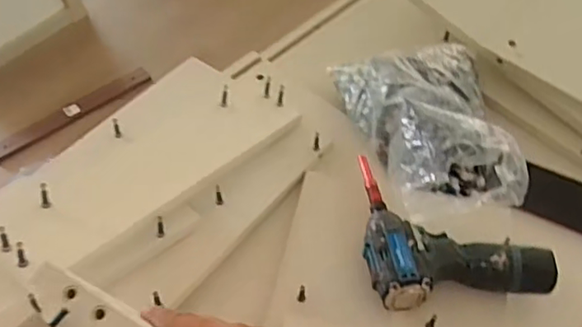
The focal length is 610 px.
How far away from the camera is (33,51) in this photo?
2266 mm

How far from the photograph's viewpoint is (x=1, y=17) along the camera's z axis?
2.196 meters

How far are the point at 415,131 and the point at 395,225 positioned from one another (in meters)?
0.114

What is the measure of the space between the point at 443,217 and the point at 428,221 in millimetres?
22

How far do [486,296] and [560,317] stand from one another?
0.093 meters

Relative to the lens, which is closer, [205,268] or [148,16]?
[205,268]

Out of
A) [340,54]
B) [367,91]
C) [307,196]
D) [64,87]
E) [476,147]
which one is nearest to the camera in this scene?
[476,147]

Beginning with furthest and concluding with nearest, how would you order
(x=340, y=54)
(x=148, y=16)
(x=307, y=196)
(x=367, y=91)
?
(x=148, y=16)
(x=340, y=54)
(x=367, y=91)
(x=307, y=196)

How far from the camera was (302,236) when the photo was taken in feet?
2.387

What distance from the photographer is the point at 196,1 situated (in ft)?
8.359

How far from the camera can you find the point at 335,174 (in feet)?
2.574

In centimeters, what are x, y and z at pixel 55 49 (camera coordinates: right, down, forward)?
(-87.2, -42.5, 228.5)

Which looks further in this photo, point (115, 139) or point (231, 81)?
point (231, 81)

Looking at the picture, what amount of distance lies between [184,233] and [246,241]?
78 millimetres

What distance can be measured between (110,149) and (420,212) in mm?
406

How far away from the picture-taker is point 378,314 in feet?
2.157

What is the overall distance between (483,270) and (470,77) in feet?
1.102

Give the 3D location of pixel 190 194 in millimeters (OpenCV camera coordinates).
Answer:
(-120, 37, 726)

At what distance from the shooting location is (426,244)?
672 mm

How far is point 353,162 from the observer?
80.0cm

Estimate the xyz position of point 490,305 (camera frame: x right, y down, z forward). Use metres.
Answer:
(0.223, 0.158, 0.669)

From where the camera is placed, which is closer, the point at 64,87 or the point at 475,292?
the point at 475,292

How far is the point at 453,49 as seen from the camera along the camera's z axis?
91.5 centimetres
